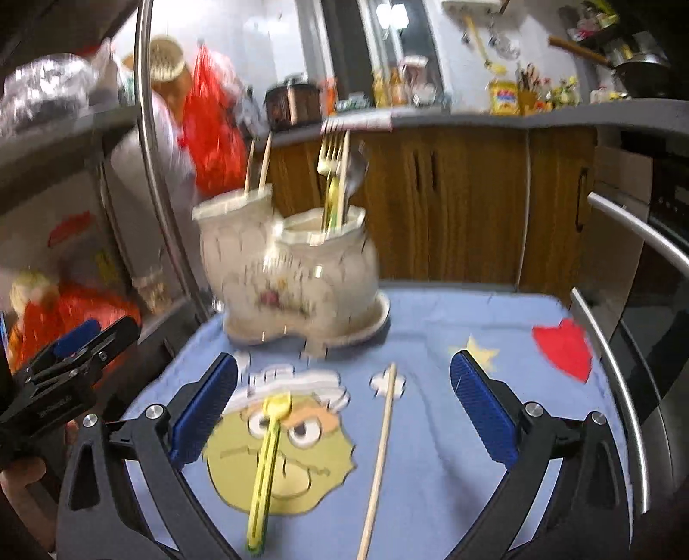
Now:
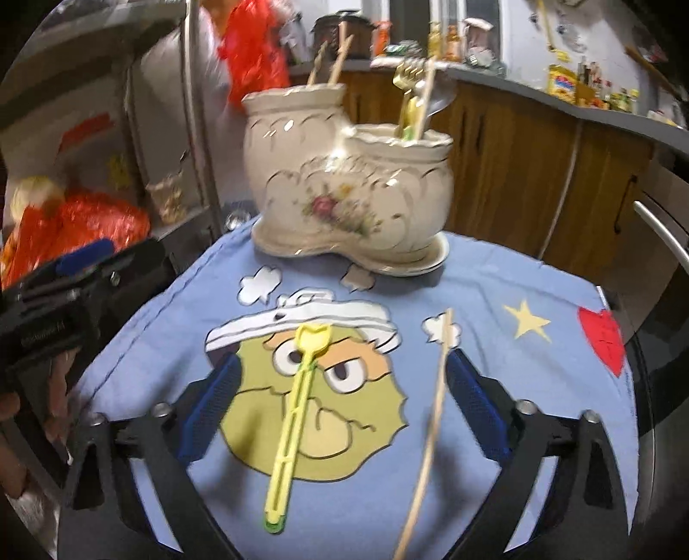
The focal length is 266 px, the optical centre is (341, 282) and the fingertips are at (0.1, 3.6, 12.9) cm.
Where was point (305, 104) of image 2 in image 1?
[240, 216]
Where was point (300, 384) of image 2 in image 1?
[267, 442]
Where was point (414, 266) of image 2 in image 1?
[358, 333]
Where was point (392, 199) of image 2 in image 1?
[318, 288]
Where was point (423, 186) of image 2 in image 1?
[342, 271]
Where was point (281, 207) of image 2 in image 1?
[239, 304]
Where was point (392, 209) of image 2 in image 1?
[320, 295]
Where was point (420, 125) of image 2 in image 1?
[341, 206]
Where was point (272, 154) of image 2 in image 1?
[221, 263]
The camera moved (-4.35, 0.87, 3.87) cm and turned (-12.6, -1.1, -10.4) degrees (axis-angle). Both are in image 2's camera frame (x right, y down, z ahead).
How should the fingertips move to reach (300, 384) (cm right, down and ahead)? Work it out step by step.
In image 1: (267, 442)
Lens distortion: too large to triangulate
Estimated depth ~ 14.7 cm
Right of the camera ~ -2.4 cm
Down from the camera ~ 6.0 cm
From the fingertips = (right, down, depth) - fingertips = (-2.4, 6.0, 14.7) - (0.1, 3.6, 12.9) = (-2.5, 2.4, 1.8) cm
Would the fingertips close on that exact spot? no
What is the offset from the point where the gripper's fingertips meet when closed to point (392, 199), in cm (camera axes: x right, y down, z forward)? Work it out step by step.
In image 1: (318, 288)
Lens distortion: small
Without the rotation = (318, 288) rotated by (12.6, 1.1, 10.4) degrees = (327, 225)
Disparity in x = 327 - 392 = -65 px
Pixels from centre = 327 - 341 = -14 px
Depth = (focal length * move right - pixels from centre * move ahead) / disparity = (266 * (-4.35) - (-14) * 3.87) / (-65) = (-1157.1 - (-54.18)) / (-65) = -1102.92 / (-65) = 17.0 cm
Right of the camera ~ 3.4 cm
Down from the camera ~ -5.6 cm
From the fingertips = (right, down, depth) - fingertips = (3.4, -5.6, 17.0) - (0.1, 3.6, 12.9) = (3.3, -9.2, 4.1) cm
Would the fingertips close on that exact spot? no
